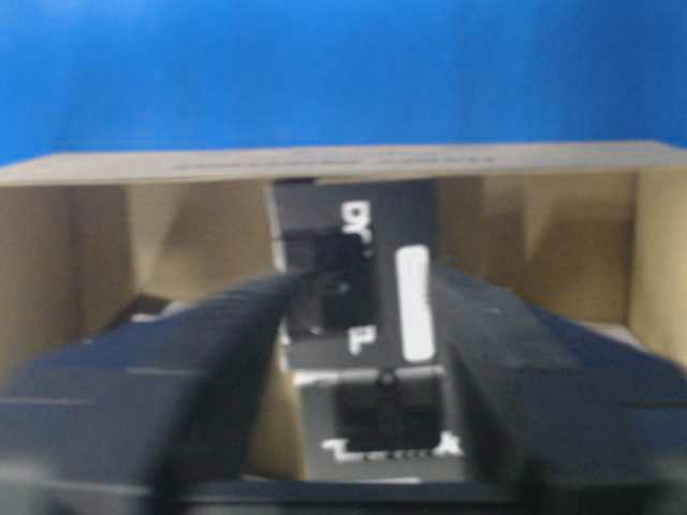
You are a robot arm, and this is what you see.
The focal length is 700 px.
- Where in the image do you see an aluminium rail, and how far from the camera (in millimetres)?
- This photo doesn't show any aluminium rail.
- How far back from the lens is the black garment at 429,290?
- I don't see a black garment.
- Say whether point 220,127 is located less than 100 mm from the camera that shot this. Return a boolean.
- false
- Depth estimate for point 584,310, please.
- 256 mm
